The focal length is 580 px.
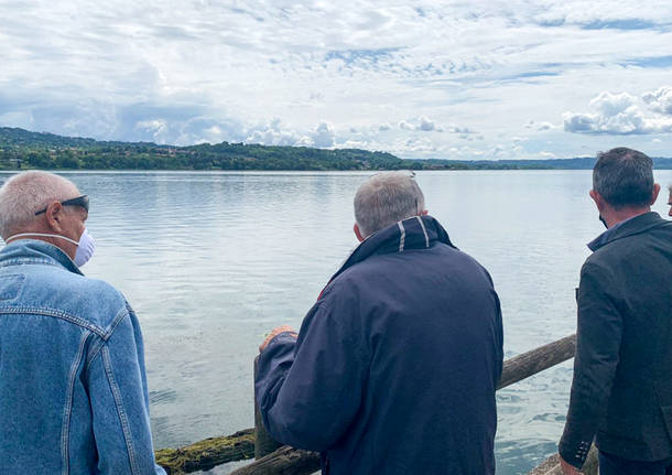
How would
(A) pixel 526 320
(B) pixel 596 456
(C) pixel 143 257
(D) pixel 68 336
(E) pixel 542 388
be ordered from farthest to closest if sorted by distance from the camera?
(C) pixel 143 257 → (A) pixel 526 320 → (E) pixel 542 388 → (B) pixel 596 456 → (D) pixel 68 336

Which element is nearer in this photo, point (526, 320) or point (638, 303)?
point (638, 303)

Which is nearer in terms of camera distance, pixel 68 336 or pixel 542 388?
pixel 68 336

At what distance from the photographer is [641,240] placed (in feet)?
9.97

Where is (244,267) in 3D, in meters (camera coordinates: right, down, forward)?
(-3.79, 1.23, 23.80)

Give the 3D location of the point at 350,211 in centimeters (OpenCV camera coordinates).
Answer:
(128, -228, 4981)

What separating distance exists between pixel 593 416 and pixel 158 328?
1375 cm

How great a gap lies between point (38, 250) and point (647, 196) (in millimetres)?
2996

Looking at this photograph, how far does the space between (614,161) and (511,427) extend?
7791 mm

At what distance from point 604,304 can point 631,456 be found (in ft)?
2.78

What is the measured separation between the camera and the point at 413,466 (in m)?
2.26

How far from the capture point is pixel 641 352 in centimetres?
301

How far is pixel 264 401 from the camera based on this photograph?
2484mm

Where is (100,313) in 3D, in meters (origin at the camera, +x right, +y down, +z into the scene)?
(-0.86, 0.28, 2.12)

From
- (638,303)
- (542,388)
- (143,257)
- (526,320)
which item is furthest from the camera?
(143,257)

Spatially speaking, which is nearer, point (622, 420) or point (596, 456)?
point (622, 420)

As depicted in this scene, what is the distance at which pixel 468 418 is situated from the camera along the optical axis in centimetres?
232

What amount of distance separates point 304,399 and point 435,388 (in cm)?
51

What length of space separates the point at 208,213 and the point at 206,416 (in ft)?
120

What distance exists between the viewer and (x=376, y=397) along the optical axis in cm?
227

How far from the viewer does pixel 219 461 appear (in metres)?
4.66

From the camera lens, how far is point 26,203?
7.68ft

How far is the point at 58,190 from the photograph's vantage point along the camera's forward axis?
7.95 feet
